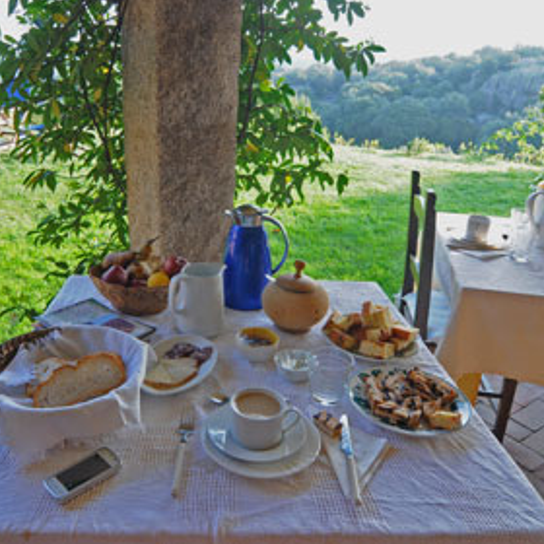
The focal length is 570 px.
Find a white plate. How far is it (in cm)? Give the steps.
Pixel: (269, 467)
Opposite edges: (214, 461), (317, 453)
Span in the image = sqrt((317 - 214)^2 + (461 - 453)^2) = 103 px
Physical span ≈ 15.2 cm
Depth = focal length * physical span / span in the image = 570 * 15.2 / 103 = 84.1 cm
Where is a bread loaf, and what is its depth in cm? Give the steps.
Pixel: (80, 379)
Opposite edges: (34, 399), (123, 364)
Span in the image = sqrt((123 - 34)^2 + (399 - 364)^2) = 96 px
Physical span ≈ 15.3 cm
Depth = focal length * physical span / span in the image = 570 * 15.3 / 96 = 90.8 cm
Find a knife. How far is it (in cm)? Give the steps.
Pixel: (350, 459)
Opposite edges: (342, 416), (358, 504)
Span in the image = sqrt((358 - 342)^2 + (504 - 416)^2) = 89 px
Physical span ≈ 13.5 cm
Depth = focal length * physical span / span in the image = 570 * 13.5 / 89 = 86.5 cm
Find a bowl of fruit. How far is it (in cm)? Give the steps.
Pixel: (136, 280)
Opposite edges: (94, 284), (183, 267)
Span in the image = sqrt((183 - 94)^2 + (284 - 267)^2) = 91 px
Physical span ≈ 20.6 cm
Depth = focal length * physical span / span in the image = 570 * 20.6 / 91 = 129.0 cm
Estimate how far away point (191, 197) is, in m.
1.591
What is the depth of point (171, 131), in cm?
150.4
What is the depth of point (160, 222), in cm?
156.5
